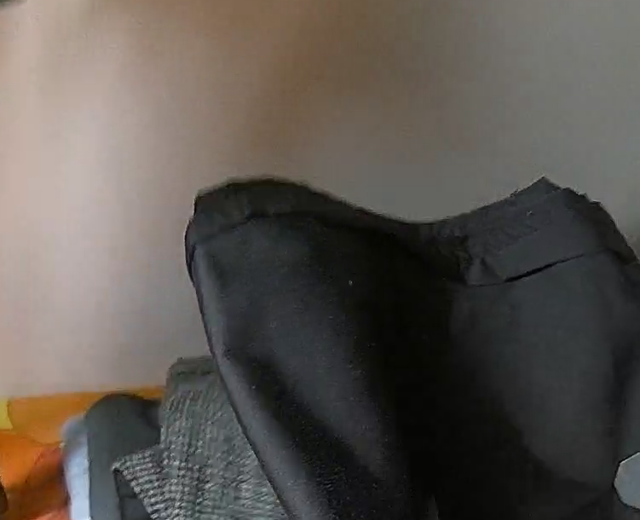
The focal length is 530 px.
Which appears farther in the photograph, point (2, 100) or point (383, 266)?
point (2, 100)

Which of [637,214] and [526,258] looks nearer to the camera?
[526,258]

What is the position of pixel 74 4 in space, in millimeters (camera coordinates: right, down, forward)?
(-103, -110, 183)

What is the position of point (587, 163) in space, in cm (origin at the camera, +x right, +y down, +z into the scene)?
(17.9, -7.4, 32.5)

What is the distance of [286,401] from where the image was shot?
10.9 centimetres

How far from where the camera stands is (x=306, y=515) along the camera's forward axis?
0.09 m

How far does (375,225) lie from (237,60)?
0.12 meters

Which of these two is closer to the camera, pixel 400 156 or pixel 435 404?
pixel 435 404

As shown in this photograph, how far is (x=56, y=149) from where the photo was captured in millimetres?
213

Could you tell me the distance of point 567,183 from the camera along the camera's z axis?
0.33 meters

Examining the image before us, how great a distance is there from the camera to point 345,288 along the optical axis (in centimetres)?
13.5

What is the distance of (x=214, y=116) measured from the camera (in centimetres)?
23.4

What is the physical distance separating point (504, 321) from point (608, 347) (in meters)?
0.04

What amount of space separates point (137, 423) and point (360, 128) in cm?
17.5

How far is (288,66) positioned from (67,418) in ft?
0.72

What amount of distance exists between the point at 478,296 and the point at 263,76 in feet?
0.46

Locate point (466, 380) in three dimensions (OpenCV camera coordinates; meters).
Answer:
(0.045, 0.036, 0.152)

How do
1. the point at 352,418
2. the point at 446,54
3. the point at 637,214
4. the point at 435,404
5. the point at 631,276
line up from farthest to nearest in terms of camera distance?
the point at 637,214, the point at 446,54, the point at 631,276, the point at 435,404, the point at 352,418

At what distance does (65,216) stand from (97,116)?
5.0 cm

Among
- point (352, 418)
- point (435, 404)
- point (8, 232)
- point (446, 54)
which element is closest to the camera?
point (352, 418)

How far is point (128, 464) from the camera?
0.18m

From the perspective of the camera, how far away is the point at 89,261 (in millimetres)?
247

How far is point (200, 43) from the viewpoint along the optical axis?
21.3cm
